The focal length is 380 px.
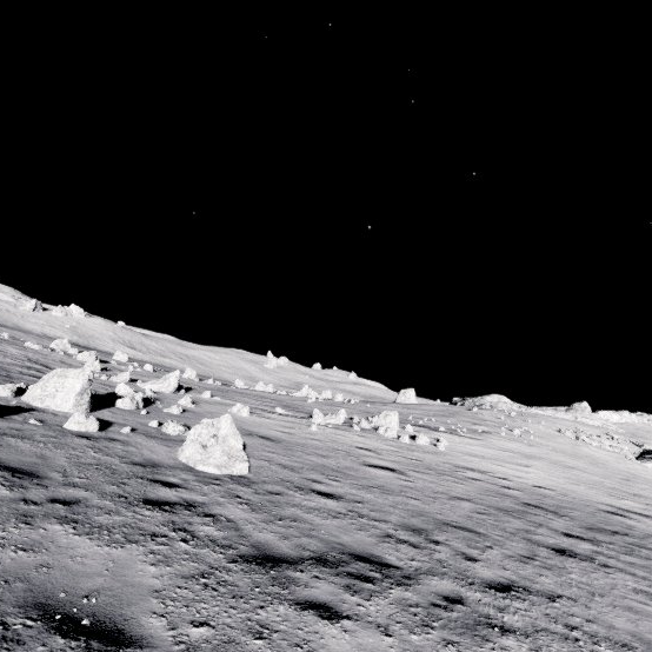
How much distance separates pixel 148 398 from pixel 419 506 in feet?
40.1

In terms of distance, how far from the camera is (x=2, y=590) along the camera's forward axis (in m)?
3.46

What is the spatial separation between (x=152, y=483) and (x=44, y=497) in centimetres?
191

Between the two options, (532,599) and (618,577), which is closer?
(532,599)

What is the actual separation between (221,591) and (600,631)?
5627 mm

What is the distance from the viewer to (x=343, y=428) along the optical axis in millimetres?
21650

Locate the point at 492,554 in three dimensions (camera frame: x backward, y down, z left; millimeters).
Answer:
(-7858, 4674, -3387)

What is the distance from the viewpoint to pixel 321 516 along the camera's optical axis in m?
7.70

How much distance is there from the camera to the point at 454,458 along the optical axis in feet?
65.2

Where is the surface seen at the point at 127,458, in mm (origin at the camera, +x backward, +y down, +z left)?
(-8256, 2890, 4318)

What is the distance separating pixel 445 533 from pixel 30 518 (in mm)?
7658

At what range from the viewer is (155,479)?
7.39 meters

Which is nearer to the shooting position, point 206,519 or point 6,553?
point 6,553

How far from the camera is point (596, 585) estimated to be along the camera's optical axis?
7.58m

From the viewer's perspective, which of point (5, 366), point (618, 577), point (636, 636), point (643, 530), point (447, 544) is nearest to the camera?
point (636, 636)

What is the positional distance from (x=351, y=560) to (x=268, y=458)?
19.6 feet

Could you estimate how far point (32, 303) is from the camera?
234 feet

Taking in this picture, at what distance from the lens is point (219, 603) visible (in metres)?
4.11

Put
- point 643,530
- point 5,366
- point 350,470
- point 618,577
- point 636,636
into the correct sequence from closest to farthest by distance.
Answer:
point 636,636 < point 618,577 < point 350,470 < point 643,530 < point 5,366

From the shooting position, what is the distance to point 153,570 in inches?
173

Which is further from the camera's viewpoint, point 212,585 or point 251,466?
point 251,466

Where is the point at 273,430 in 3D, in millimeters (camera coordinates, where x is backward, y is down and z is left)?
(-17053, 4699, 2366)

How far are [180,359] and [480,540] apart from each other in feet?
252
